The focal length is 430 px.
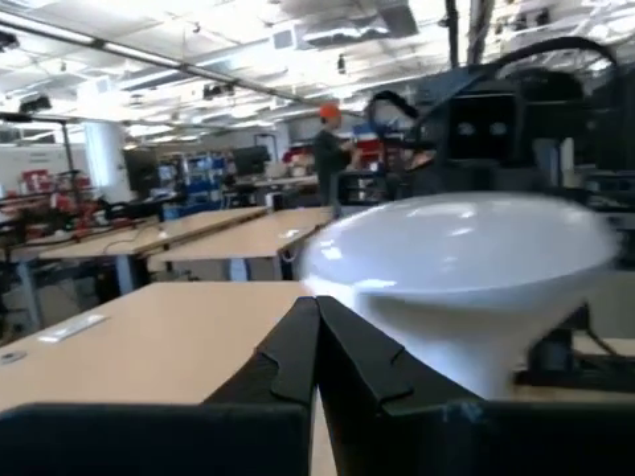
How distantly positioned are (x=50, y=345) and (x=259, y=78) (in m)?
5.33

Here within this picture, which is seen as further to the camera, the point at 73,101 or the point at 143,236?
the point at 73,101

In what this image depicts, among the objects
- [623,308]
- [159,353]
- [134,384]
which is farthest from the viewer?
[623,308]

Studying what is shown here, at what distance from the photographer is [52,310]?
320.5cm

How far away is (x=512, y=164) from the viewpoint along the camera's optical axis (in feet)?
0.92

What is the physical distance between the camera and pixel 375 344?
78 mm

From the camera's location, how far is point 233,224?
3274 mm

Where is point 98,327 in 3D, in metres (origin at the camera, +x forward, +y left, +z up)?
(1.157, 0.620, -0.253)

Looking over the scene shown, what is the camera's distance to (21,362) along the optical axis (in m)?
0.94

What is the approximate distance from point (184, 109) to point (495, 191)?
6.11 metres

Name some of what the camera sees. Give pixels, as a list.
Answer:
- globe [463, 270]

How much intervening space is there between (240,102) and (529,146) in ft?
19.59

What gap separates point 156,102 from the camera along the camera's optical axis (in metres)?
5.68

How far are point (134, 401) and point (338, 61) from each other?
226.38 inches

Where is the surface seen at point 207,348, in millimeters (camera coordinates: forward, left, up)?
(925, 245, -244)

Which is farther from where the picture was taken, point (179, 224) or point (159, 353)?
point (179, 224)

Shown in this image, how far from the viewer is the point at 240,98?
5829 mm

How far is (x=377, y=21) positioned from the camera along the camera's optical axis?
16.376 feet
